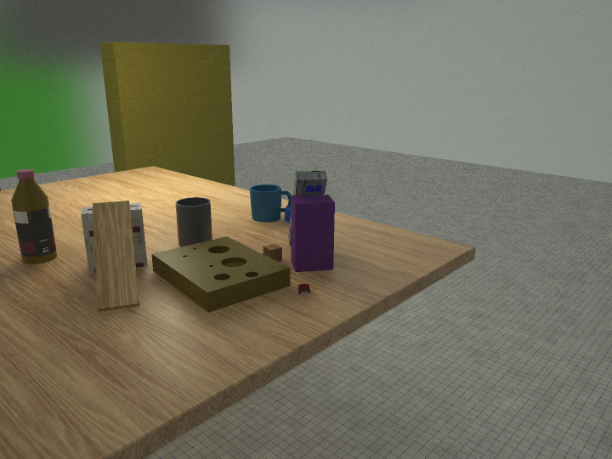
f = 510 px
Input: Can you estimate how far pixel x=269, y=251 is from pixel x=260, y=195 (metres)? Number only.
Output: 0.272
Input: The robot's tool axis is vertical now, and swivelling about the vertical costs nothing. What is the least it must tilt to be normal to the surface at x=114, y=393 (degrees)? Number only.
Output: 0
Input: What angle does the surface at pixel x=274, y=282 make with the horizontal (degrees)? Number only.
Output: 90
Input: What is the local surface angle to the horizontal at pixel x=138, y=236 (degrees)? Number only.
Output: 90
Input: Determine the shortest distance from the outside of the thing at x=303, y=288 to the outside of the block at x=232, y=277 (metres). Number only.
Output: 0.018
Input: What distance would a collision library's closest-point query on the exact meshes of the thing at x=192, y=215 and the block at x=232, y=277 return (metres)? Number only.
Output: 0.057
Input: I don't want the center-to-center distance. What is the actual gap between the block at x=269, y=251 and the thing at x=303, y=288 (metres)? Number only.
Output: 0.129
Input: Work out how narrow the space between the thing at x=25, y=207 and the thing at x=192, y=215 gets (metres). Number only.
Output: 0.244
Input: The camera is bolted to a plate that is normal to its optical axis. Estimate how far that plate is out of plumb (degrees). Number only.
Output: 18
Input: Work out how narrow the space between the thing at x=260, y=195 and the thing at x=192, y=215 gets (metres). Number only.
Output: 0.159
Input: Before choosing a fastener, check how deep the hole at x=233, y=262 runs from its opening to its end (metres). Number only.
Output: 0.010
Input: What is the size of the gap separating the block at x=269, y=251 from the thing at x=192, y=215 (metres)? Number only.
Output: 0.148
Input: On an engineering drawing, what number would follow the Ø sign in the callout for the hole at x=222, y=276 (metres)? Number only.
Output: 0.028
